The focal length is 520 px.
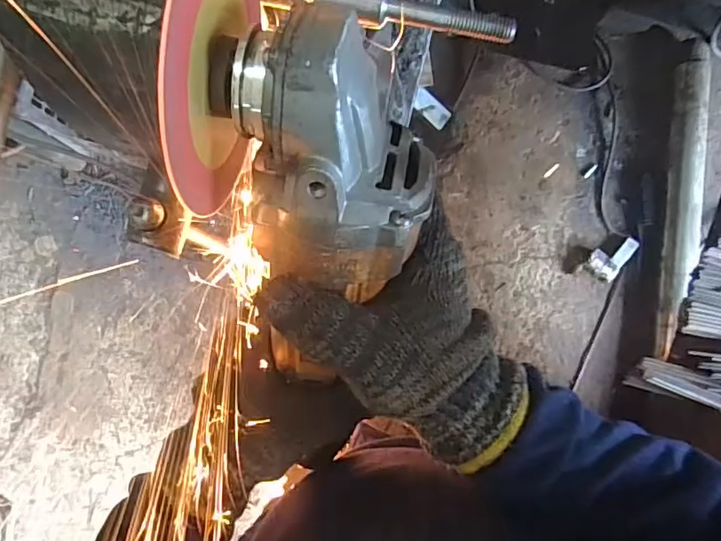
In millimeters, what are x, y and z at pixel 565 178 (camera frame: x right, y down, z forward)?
(494, -223, 1289)

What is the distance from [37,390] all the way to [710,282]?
1.501 meters

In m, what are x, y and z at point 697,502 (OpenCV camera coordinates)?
(0.166, 0.114, 0.265)

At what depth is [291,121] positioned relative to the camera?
0.175m

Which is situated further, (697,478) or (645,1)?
(645,1)

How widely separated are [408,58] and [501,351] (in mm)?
993

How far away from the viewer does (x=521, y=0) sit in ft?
4.187

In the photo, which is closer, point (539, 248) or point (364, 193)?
point (364, 193)

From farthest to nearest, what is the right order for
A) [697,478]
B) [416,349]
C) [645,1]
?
1. [645,1]
2. [697,478]
3. [416,349]

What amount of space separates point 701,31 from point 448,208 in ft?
2.114

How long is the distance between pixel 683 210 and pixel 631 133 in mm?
216

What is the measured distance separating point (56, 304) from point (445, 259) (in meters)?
1.349

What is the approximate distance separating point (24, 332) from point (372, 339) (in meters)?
1.409

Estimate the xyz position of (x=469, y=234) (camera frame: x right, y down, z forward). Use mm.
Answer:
(265, -89, 1292)

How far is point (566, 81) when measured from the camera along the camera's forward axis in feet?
4.216

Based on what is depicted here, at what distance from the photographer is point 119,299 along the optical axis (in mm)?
1321

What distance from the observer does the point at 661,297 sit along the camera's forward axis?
1.227 metres

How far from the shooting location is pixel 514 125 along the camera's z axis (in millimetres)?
1310

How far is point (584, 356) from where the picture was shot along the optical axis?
1257 mm

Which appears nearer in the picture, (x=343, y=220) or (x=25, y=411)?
(x=343, y=220)

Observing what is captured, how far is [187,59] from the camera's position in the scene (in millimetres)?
160

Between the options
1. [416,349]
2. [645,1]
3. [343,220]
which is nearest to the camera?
[343,220]

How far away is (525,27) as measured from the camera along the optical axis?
4.261ft
